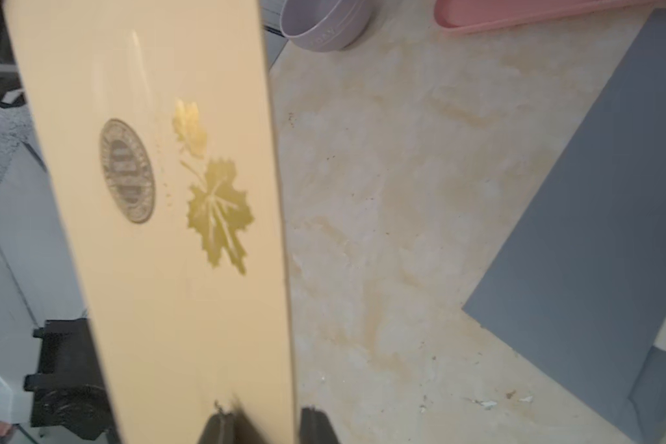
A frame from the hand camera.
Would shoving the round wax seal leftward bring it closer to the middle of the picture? No
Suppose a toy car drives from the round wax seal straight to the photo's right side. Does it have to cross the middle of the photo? Yes
